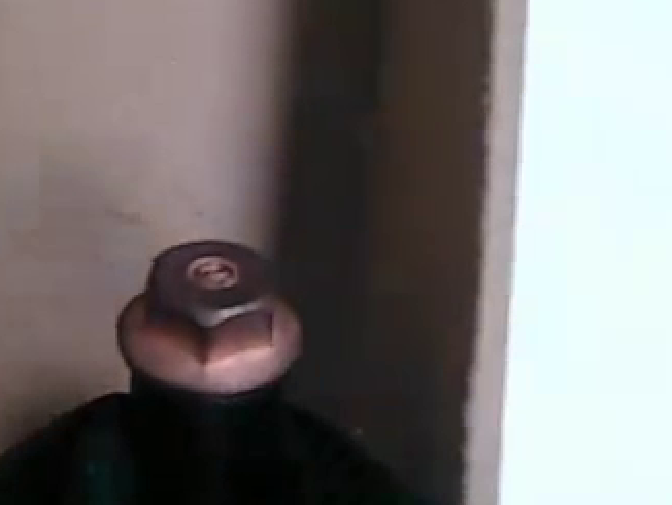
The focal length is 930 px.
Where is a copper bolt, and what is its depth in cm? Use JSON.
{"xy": [211, 330], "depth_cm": 11.6}
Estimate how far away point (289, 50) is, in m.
0.184
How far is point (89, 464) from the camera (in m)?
0.121
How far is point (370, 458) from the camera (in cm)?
12.5
